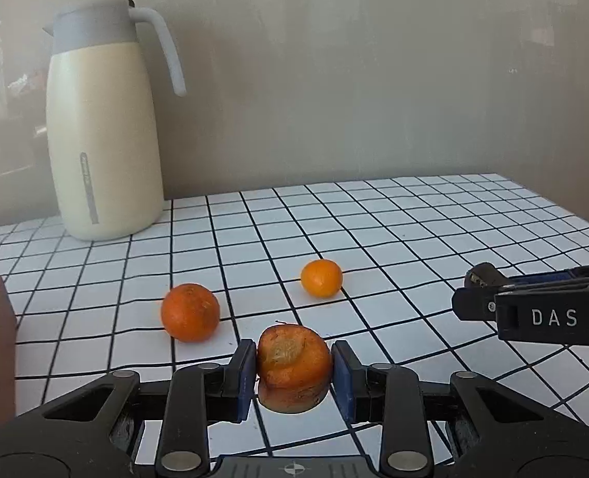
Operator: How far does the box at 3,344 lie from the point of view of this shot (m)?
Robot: 0.204
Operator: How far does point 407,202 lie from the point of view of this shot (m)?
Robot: 0.497
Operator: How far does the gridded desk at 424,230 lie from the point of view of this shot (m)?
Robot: 0.420
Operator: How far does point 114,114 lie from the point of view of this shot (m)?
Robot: 0.350
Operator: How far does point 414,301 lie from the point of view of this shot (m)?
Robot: 0.302
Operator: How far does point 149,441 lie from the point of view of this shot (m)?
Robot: 0.175
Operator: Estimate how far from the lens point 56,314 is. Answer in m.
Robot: 0.276
